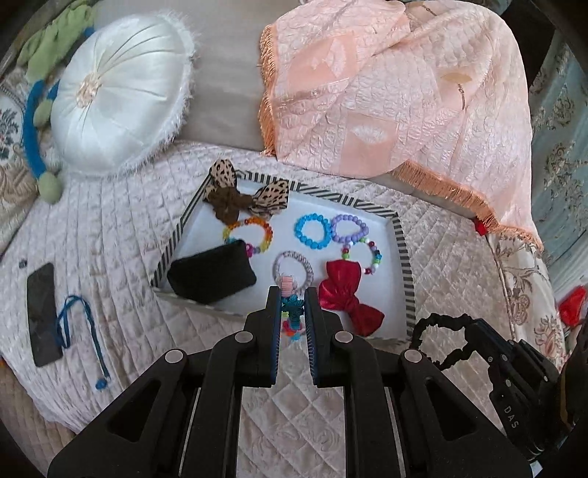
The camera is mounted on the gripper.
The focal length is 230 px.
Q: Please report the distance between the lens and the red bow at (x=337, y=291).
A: It's roughly 27.5 centimeters from the lens.
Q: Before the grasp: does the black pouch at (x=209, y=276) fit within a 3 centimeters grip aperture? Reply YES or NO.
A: NO
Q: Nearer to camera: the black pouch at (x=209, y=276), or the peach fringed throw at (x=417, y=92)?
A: It looks like the black pouch is nearer.
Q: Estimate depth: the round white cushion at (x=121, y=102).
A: About 25.6 centimeters from the camera.
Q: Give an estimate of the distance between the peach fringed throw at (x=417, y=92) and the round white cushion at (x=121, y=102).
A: I get 55.8 centimeters.
